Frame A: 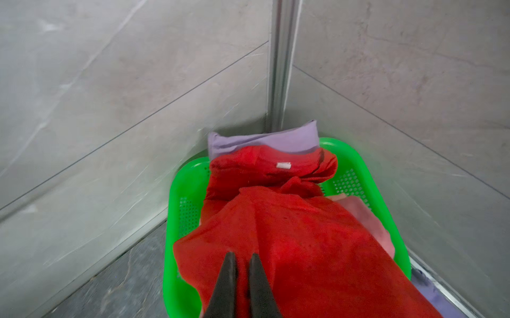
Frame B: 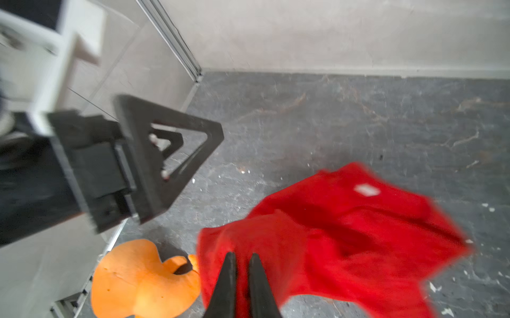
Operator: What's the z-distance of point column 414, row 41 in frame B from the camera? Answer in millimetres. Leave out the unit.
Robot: 303
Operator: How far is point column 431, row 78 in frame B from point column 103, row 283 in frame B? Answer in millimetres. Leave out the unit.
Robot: 677
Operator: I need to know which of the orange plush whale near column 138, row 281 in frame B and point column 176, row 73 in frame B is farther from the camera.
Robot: point column 176, row 73 in frame B
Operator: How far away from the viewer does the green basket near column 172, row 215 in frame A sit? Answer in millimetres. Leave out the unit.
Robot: 313
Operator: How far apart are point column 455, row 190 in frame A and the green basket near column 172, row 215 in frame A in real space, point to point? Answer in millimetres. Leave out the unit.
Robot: 435
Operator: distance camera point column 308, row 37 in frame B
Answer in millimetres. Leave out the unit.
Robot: 370
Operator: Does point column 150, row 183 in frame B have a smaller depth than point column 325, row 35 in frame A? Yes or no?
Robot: Yes
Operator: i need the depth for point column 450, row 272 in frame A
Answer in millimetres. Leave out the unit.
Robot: 334
